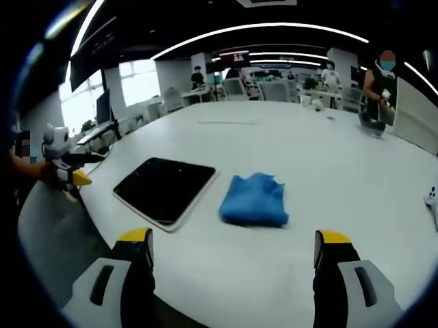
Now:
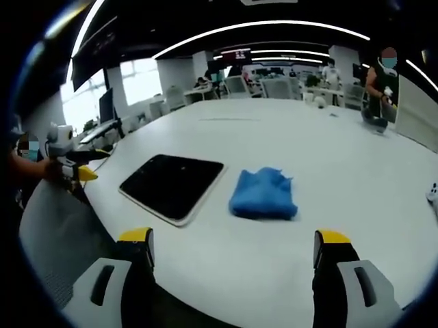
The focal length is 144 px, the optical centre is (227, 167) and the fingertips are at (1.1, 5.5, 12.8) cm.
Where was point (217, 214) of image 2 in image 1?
[207, 221]
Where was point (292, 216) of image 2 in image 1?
[283, 224]
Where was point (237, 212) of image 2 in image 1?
[227, 219]
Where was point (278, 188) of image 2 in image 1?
[269, 195]
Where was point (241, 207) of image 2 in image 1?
[231, 214]
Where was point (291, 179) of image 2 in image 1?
[284, 185]
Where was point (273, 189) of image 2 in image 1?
[264, 196]
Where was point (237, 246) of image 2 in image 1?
[226, 253]
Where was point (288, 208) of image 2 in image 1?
[279, 216]
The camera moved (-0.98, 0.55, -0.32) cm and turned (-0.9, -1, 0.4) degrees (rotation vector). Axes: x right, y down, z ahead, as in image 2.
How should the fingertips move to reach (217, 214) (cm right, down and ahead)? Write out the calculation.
Match in image 1: (207, 221)
Lens distortion: small
With the camera's turn undone = (207, 221) rotated by (0.9, 1, -0.4) degrees = (210, 218)
Shift in x = 210 - 217 = -7 px, too small to triangulate
Depth by eye ~ 20.3 cm
Right of the camera ~ -1.5 cm
Down from the camera ~ 7.0 cm
Offset = (right, down, depth) - fingertips = (-1.5, 7.0, 20.3) - (1.1, 5.5, 12.8) = (-2.6, 1.5, 7.5) cm
Would the fingertips close on that exact spot? no
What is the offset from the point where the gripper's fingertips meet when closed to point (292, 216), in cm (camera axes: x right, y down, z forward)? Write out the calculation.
Match in image 1: (283, 224)
Lens distortion: too large to triangulate
Depth by eye ~ 17.3 cm
Right of the camera ~ 8.7 cm
Down from the camera ~ 6.6 cm
Offset = (right, down, depth) - fingertips = (8.7, 6.6, 17.3) - (1.1, 5.5, 12.8) = (7.6, 1.1, 4.5) cm
Would the fingertips close on that exact spot? no
